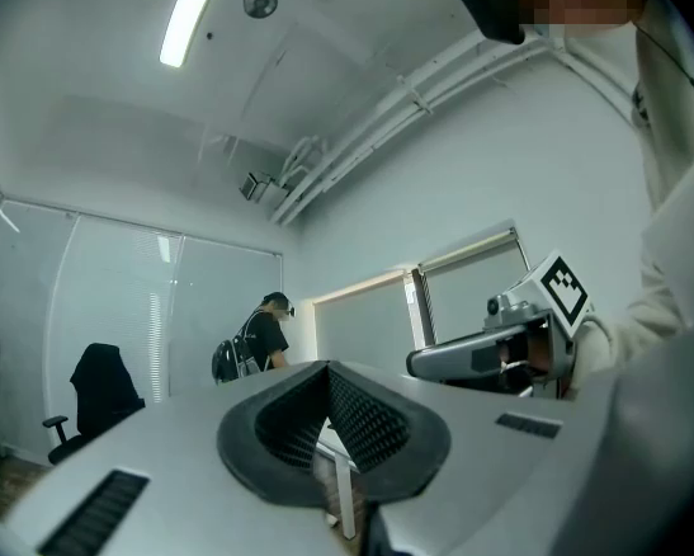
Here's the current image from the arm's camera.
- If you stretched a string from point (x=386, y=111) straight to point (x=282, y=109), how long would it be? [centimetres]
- Just about 141.5 centimetres.
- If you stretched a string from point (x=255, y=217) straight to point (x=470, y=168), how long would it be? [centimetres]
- Just about 236.0 centimetres.
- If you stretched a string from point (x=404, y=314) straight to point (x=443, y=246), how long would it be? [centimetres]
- Just about 59.3 centimetres.
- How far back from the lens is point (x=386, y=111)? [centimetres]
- 119.1 centimetres from the camera.
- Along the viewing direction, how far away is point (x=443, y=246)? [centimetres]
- That's 124.1 centimetres.
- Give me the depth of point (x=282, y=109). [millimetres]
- Depth: 1760 millimetres.
